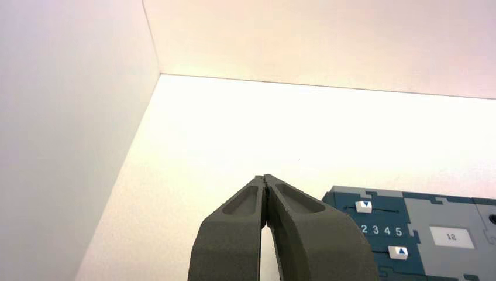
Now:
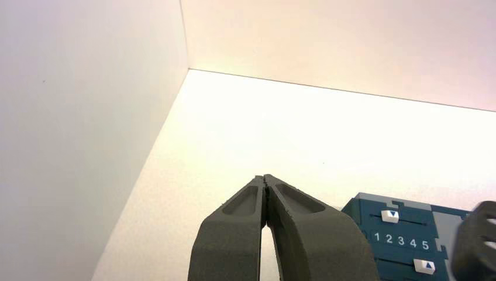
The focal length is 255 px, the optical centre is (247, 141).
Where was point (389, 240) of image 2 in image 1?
[364, 230]
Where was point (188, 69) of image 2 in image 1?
[159, 74]
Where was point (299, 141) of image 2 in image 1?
[275, 139]
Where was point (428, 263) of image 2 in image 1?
[401, 248]
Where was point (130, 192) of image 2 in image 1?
[104, 203]
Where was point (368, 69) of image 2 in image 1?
[338, 64]
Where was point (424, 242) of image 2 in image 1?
[397, 229]
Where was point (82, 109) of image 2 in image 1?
[42, 122]
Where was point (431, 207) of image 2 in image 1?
[403, 194]
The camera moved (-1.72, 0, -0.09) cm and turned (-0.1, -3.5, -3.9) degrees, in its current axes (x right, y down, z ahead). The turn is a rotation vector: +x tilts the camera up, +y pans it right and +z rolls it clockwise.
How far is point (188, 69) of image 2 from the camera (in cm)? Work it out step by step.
Same point in image 1: (159, 74)
Lens distortion: small
Corrected for the turn = (159, 74) rotated by (0.1, 3.5, 3.9) degrees = (181, 70)
Shift in x = 181 − 188 = -7 px, too small to triangulate
Estimated depth ≈ 64.7 cm
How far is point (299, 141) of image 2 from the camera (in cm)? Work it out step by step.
Same point in image 1: (275, 139)
Lens distortion: small
Corrected for the turn = (275, 139) rotated by (0.1, 3.5, 3.9) degrees = (291, 141)
Shift in x = 291 − 299 = -8 px, too small to triangulate
Estimated depth ≈ 52.2 cm
